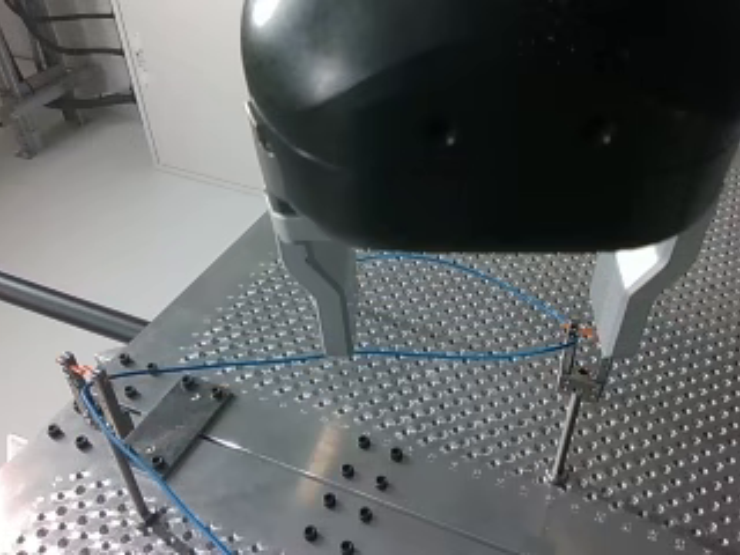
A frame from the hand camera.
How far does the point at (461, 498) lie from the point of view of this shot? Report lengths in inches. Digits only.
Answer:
21.5
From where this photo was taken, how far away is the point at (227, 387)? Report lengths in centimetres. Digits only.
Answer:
64.0
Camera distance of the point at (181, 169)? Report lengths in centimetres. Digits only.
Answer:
220.8
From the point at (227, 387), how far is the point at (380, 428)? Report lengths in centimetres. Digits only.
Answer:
14.5
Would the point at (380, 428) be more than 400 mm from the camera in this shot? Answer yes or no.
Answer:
Yes.
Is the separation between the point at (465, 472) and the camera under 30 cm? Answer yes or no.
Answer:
No.
